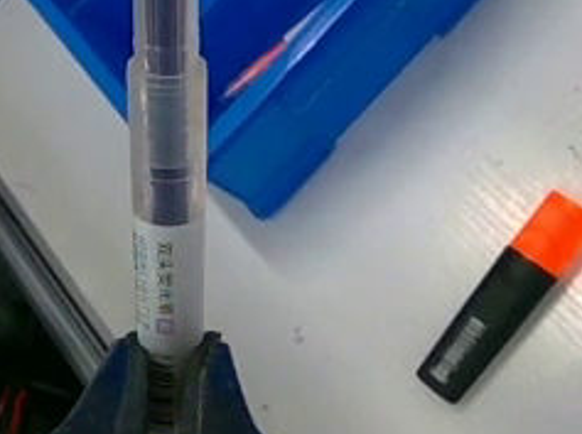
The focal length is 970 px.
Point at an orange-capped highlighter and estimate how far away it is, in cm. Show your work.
Pixel: (558, 236)
Edges: (436, 389), (580, 206)
Size in pixels = √((580 − 436)² + (389 − 206)²) = 233 px
Physical size ≈ 10.3 cm
Distance from the camera = focal length × physical size / size in pixels = 970 × 10.3 / 233 = 42.9 cm
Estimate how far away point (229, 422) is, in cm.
10.7
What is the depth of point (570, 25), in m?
0.465
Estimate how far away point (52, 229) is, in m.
0.622
